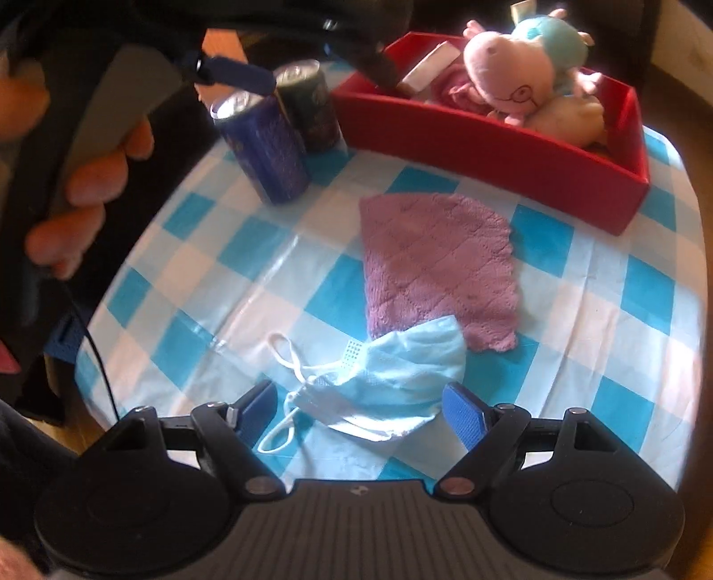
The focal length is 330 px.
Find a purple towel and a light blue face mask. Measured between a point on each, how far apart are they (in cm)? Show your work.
Purple towel: at (436, 252), depth ≈ 23.9 cm
Light blue face mask: at (384, 387), depth ≈ 18.8 cm
Difference across the image ≈ 9.7 cm
Depth difference = 23.9 − 18.8 = 5.1 cm
Total distance = √(difference across the image² + depth difference²) = √(9.7² + 5.1²) = 11.0 cm
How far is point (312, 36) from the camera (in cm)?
8.6
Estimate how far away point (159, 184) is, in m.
0.391
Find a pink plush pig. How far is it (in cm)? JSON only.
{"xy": [511, 71], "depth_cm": 17.8}
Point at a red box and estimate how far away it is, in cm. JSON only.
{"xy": [602, 192], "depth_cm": 19.2}
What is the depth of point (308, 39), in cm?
8.8
